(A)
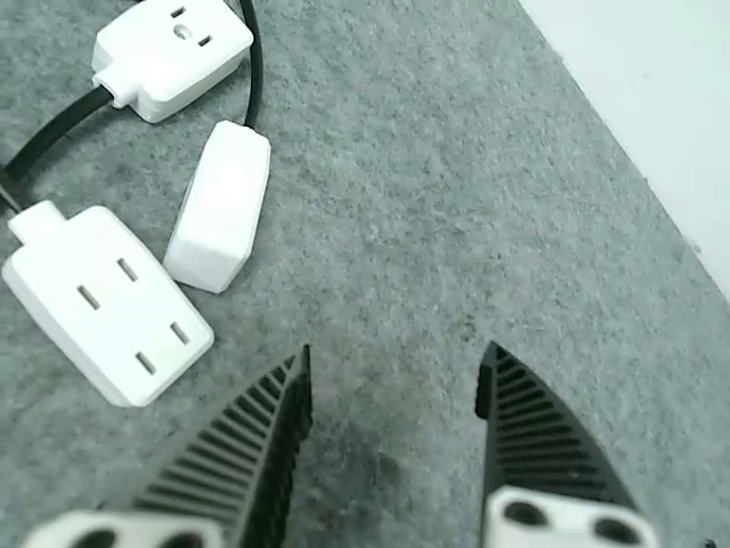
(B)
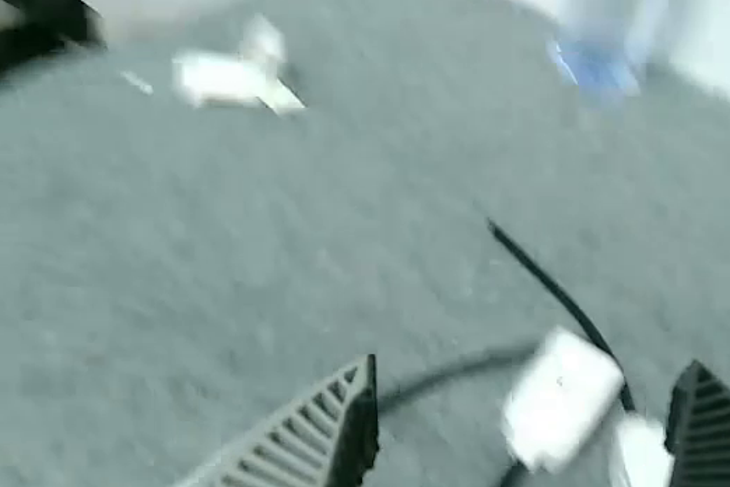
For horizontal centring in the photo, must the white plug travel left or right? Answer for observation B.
Left.
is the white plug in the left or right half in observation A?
Left.
